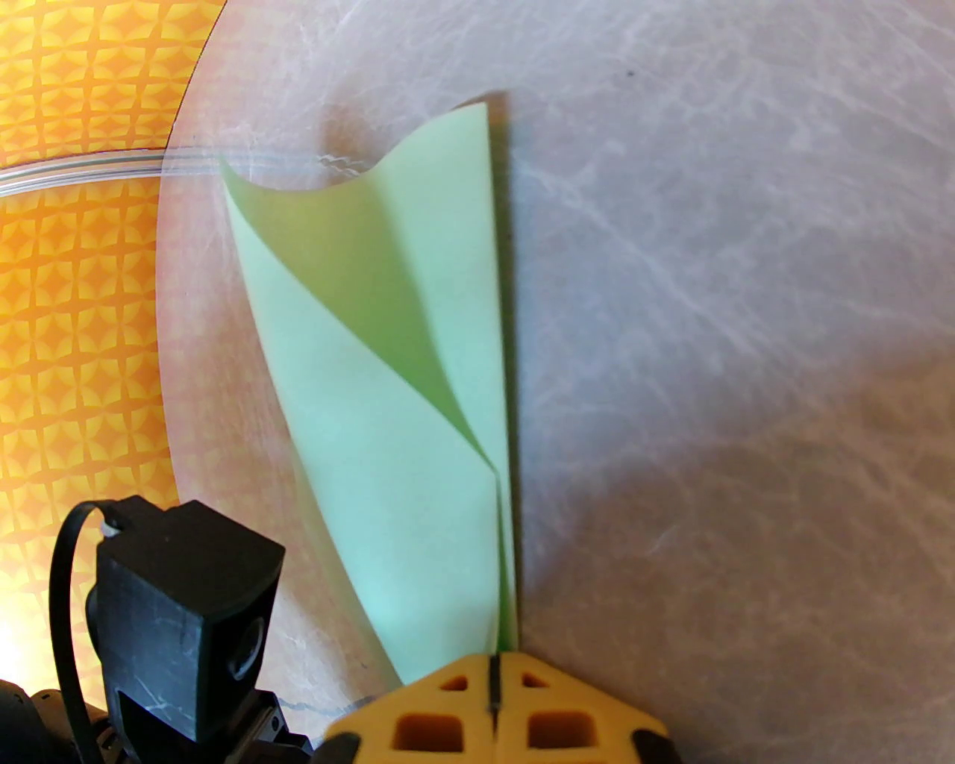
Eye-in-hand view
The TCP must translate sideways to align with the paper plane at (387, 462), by 2.2 cm to the left.
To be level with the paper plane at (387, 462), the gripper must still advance 2.7 cm.
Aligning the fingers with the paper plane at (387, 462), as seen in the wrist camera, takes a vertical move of 2.9 cm up.
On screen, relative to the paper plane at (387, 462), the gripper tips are lower.
